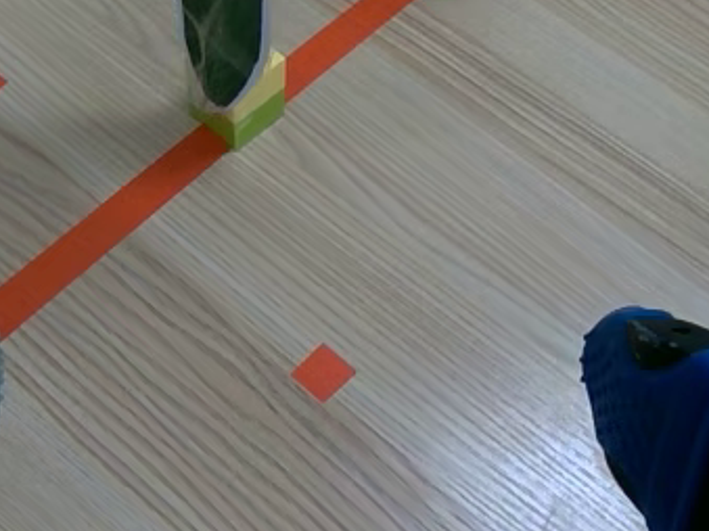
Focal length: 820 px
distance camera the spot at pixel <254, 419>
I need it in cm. 32.4 centimeters.
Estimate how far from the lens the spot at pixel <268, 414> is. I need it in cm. 32.5 centimeters.
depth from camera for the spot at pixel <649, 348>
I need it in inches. 4.0 inches.
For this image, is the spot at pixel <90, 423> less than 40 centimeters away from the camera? Yes.
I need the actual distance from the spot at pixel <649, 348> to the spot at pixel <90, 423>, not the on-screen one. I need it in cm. 26.1 centimeters.
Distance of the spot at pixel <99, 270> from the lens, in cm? 35.0 centimeters.
